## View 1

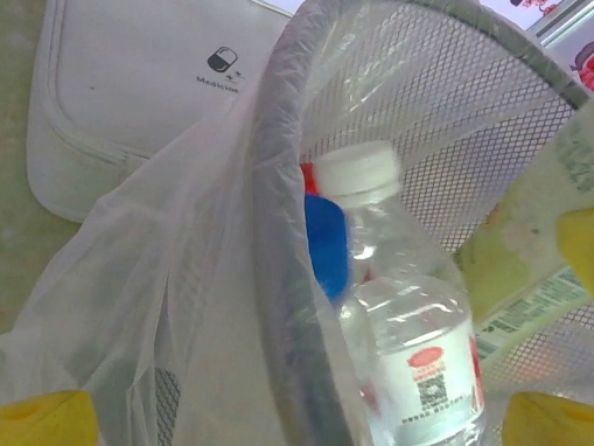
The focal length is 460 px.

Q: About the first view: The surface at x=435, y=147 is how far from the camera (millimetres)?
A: Depth: 233 mm.
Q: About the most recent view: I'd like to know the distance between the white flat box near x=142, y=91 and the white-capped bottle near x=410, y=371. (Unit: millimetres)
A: Somewhere around 255 mm.
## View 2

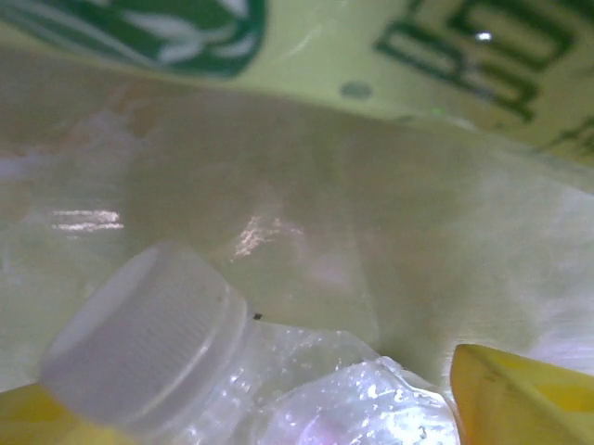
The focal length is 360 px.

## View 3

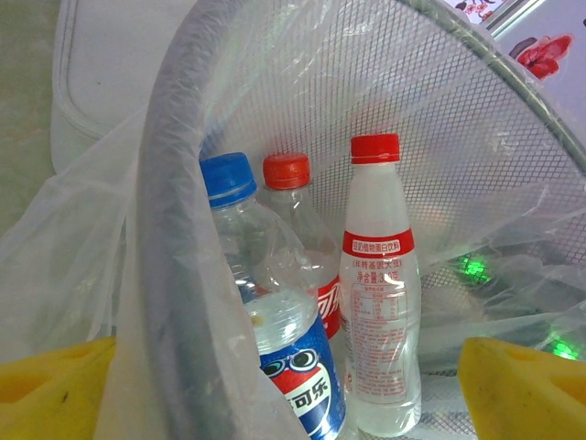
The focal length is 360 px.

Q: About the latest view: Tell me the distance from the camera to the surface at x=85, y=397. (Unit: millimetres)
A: Estimated at 78 mm.
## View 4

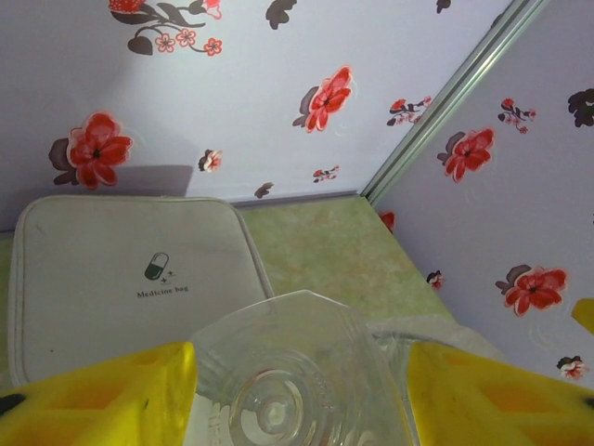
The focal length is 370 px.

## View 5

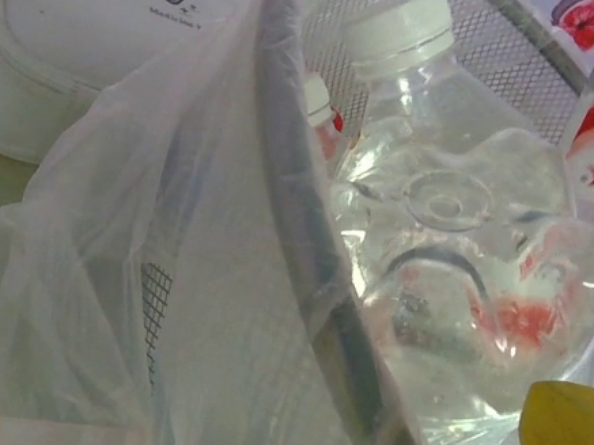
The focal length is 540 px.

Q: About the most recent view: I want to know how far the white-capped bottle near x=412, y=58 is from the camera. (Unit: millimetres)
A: 164 mm.
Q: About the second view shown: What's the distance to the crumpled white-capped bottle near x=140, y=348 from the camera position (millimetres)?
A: I'd estimate 80 mm.
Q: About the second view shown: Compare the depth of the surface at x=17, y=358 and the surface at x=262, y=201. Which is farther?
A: I'd go with the surface at x=17, y=358.
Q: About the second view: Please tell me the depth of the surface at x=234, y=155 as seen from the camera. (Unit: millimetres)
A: I'd estimate 77 mm.
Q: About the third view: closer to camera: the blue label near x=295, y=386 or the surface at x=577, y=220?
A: I'd say the blue label near x=295, y=386.
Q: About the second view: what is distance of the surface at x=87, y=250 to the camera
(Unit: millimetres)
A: It's about 90 mm away.
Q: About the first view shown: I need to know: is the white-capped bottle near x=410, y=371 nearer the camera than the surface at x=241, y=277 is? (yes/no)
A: no
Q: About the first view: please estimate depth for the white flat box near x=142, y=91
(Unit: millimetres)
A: The depth is 318 mm.
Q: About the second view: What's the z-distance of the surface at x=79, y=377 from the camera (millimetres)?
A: It's 76 mm away.
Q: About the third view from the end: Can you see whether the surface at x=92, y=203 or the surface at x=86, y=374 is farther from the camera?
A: It's the surface at x=92, y=203.
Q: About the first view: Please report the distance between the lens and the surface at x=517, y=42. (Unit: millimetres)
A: 200 mm or so.
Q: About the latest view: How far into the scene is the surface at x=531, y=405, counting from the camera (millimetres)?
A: I'd say 96 mm.
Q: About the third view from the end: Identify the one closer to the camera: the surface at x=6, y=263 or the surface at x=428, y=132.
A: The closer one is the surface at x=428, y=132.
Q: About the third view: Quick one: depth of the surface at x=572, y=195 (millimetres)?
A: Around 215 mm.
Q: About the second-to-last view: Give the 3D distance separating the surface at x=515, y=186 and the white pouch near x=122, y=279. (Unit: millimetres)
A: Around 649 mm.
